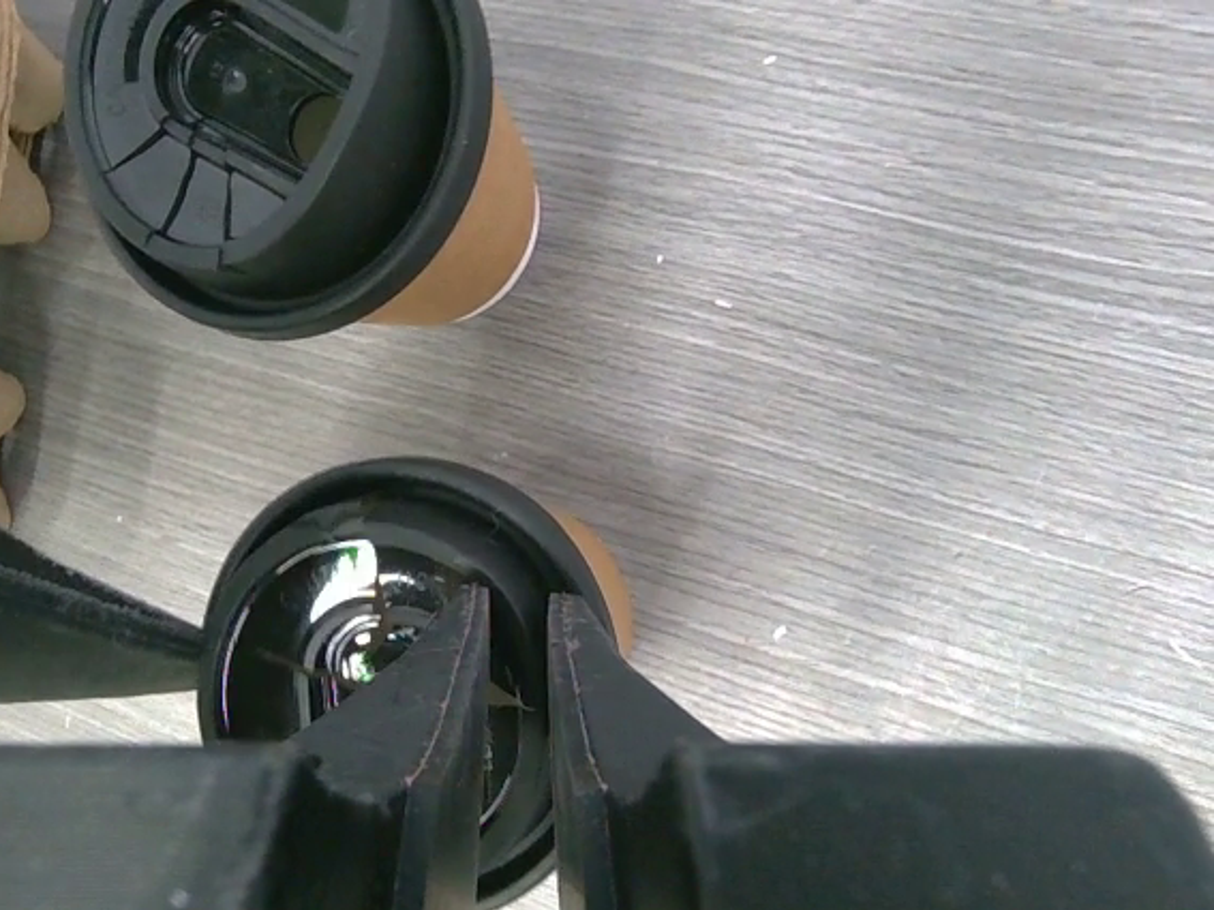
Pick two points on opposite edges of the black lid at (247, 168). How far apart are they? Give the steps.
Physical size ≈ 7.6 cm
Endpoints: (82, 168), (478, 168)
Size in pixels = 478 - 82 = 396 px
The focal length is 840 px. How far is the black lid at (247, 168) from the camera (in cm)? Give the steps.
Depth = focal length × physical size / size in pixels = 840 × 7.6 / 396 = 16.1 cm
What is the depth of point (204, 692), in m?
0.16
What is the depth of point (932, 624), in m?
0.22
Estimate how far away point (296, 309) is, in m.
0.16
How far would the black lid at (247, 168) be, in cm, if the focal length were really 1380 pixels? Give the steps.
Depth = focal length × physical size / size in pixels = 1380 × 7.6 / 396 = 26.5 cm
